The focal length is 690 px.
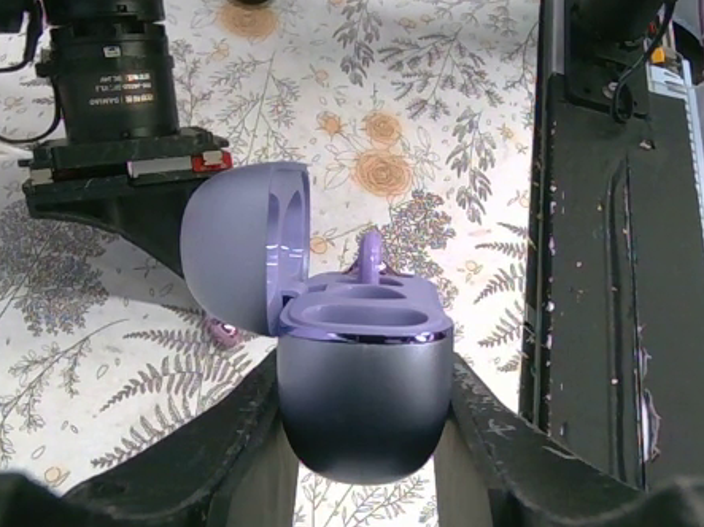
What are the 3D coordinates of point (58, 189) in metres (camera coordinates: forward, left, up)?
(0.332, 0.140, 0.035)

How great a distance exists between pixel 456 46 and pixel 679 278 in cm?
25.3

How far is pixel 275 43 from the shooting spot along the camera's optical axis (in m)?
0.529

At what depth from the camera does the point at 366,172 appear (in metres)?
0.479

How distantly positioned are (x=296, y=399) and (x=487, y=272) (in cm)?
36.8

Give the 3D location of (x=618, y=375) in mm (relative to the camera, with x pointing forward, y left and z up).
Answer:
(425, -170, -71)

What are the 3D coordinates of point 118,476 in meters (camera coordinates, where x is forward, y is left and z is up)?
(0.079, 0.027, -0.025)

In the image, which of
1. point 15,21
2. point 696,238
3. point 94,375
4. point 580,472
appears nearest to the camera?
point 580,472

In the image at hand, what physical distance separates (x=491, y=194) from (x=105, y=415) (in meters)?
0.292

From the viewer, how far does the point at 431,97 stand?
0.526 meters

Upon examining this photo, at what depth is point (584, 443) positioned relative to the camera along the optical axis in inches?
15.72

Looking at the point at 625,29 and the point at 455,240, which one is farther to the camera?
the point at 625,29

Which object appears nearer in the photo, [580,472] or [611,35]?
[580,472]

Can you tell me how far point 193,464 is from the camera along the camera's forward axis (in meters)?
0.084

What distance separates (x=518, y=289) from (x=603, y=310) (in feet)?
0.194

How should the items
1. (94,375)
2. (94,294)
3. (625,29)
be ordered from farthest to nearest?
1. (625,29)
2. (94,294)
3. (94,375)

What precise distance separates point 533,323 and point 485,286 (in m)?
0.039

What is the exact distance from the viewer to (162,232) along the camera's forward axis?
36.2 cm

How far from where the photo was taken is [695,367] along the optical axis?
43.6 centimetres

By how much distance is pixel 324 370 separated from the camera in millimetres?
95

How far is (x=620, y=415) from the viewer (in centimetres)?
41.2

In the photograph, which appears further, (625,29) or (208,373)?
(625,29)
